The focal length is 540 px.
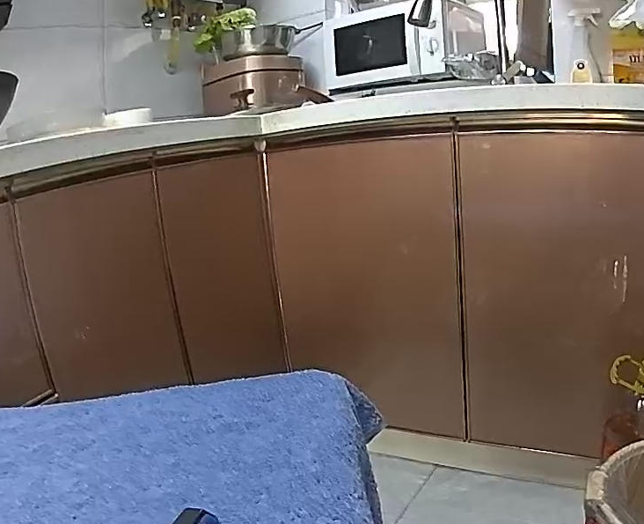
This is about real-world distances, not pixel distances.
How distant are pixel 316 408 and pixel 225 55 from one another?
4.369 ft

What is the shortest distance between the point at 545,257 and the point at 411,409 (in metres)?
0.455

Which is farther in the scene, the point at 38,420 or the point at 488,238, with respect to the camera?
the point at 488,238

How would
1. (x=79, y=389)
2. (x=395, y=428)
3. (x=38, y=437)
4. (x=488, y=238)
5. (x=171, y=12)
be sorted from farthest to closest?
(x=171, y=12)
(x=395, y=428)
(x=488, y=238)
(x=79, y=389)
(x=38, y=437)

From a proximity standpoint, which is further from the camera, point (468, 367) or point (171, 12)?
point (171, 12)

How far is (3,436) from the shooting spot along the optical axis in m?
0.547

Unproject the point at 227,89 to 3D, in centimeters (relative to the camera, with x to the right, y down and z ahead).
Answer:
(-29.3, -50.6, 152.0)

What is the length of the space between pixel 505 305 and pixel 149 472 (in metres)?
0.725

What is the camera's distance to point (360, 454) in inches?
17.43

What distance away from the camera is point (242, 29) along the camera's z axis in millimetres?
1507

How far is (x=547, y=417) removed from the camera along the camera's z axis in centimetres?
94.9

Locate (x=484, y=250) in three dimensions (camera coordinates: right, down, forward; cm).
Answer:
(29.3, -2.4, 95.7)

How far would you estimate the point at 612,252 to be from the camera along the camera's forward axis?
2.700 feet

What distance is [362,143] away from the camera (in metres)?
1.056

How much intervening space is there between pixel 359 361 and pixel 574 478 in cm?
52.8

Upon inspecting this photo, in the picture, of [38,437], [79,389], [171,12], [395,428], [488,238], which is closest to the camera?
[38,437]

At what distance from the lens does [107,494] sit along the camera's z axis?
0.409 m

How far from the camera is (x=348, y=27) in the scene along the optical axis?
1603 mm

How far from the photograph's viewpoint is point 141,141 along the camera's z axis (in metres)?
0.913

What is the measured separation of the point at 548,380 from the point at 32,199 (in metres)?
0.956

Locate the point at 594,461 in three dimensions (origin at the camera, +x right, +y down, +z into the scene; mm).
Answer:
(529, 386, 912)

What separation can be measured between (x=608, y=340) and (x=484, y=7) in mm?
1112

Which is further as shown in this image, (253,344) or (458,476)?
(253,344)
